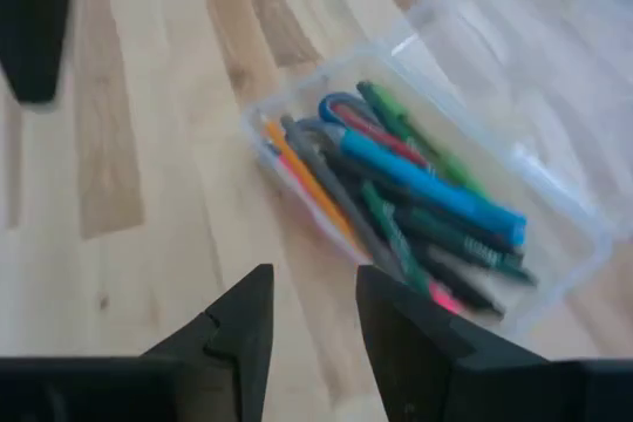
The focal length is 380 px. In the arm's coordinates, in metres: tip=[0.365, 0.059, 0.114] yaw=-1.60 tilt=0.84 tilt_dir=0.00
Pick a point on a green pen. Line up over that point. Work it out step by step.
Green pen: pixel (389, 110)
Where the gripper would land: (307, 347)
Gap right in the picture ≈ 0.066 m
Gap up in the picture ≈ 0.165 m
Picture right, in the arm's axes = (cos(yaw), sin(yaw)) = (cos(-1.60), sin(-1.60)) = (-0.029, -1.000)
Picture up, in the arm's axes = (-sin(yaw), cos(yaw)) = (1.000, -0.029)
Move = gap right * picture right + gap up * picture up = 0.066 * (-0.029, -1.000) + 0.165 * (1.000, -0.029) = (0.163, -0.071) m
New position = tip + move = (0.365, 0.059) + (0.163, -0.071) = (0.528, -0.012) m
Distance to move = sqrt(0.163^2 + (-0.071)^2) = 0.178 m
Lined up to begin with (within 0.02 m)? 0.178 >= 0.02, so no
